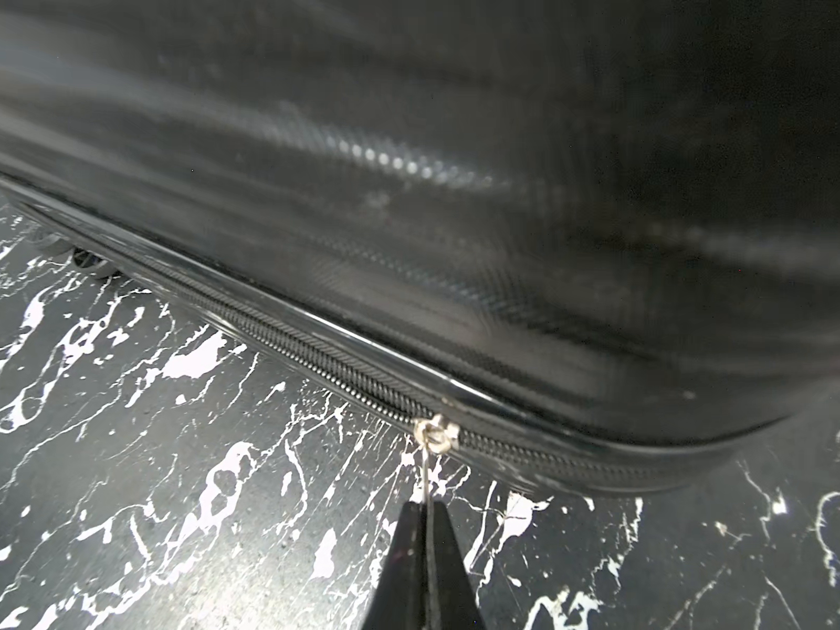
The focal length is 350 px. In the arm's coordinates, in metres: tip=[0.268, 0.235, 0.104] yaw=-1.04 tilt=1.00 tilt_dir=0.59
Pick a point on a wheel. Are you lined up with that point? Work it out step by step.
Wheel: pixel (94, 270)
Where the gripper would land if it went straight down: (432, 520)
Gap right in the picture ≈ -0.277 m
Gap up in the picture ≈ 0.166 m
Picture right, in the arm's axes = (cos(yaw), sin(yaw)) = (cos(-1.04), sin(-1.04)) = (0.506, -0.862)
Picture up, in the arm's axes = (-sin(yaw), cos(yaw)) = (0.862, 0.506)
Move = gap right · picture right + gap up · picture up = -0.277 · (0.506, -0.862) + 0.166 · (0.862, 0.506) = (0.003, 0.323) m
Goal = tip + move = (0.268, 0.235) + (0.003, 0.323) = (0.271, 0.558) m
Length of the move = √(0.003² + 0.323²) = 0.323 m
Lined up (within 0.02 m)? 0.323 ≥ 0.02, so no
